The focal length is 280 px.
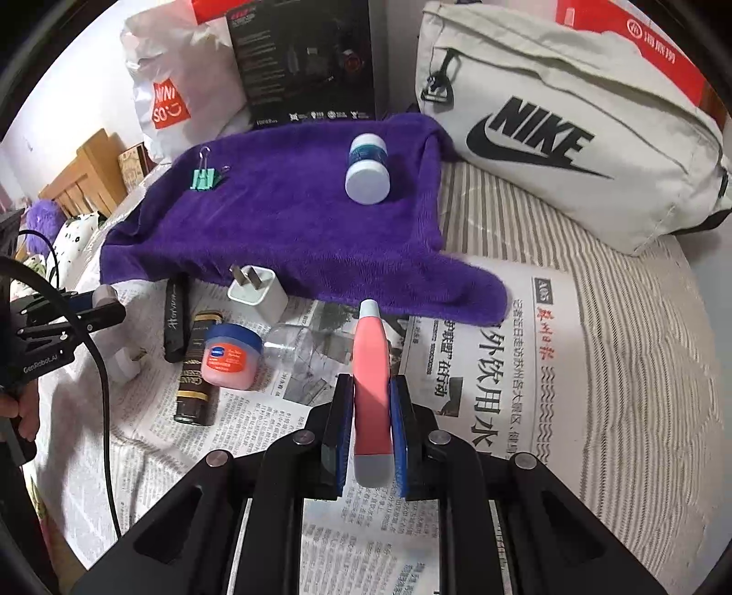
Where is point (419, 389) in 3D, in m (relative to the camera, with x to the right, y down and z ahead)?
(0.026, 0.042, 0.147)

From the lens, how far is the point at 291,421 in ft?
0.463

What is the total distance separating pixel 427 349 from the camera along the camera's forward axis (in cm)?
15.9

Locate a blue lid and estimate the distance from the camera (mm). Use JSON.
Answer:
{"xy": [235, 333], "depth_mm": 150}

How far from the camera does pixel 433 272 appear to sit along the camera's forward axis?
5.68 inches

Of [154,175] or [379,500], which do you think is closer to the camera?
[379,500]

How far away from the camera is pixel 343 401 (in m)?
0.094

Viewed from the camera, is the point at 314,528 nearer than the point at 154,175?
Yes

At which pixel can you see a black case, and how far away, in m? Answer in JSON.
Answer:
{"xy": [176, 318], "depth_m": 0.170}

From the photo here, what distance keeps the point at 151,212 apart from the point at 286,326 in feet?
0.834

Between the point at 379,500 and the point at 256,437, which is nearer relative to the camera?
the point at 379,500

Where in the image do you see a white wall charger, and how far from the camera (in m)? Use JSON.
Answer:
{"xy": [256, 291], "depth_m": 0.157}

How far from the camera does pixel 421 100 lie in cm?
24.3

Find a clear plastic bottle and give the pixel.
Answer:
[302,350]

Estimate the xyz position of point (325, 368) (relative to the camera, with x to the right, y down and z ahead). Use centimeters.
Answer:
(-2.6, 3.2, 15.8)

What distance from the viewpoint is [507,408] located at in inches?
5.27

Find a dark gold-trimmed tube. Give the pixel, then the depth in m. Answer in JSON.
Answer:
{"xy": [195, 375], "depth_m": 0.147}

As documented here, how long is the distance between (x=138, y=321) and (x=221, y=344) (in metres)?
0.126

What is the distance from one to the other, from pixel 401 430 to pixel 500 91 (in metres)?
0.274

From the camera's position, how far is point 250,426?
0.458 ft

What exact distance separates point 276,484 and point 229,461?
0.017 m

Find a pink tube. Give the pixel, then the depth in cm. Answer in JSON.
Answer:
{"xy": [372, 366], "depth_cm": 12.0}

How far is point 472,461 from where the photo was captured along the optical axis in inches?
2.51
